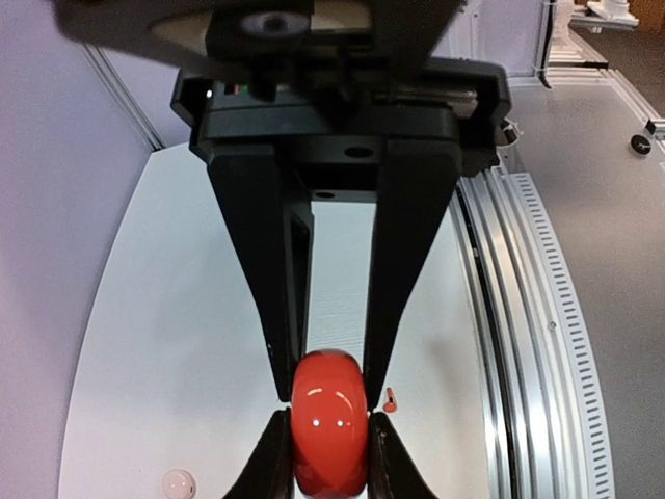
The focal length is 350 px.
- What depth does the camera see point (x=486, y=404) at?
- 383 mm
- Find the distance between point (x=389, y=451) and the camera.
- 71 mm
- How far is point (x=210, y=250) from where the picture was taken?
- 620 mm
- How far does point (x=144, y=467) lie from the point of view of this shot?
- 417 mm
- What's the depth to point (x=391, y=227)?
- 89 mm
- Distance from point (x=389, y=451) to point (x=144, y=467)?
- 540 mm
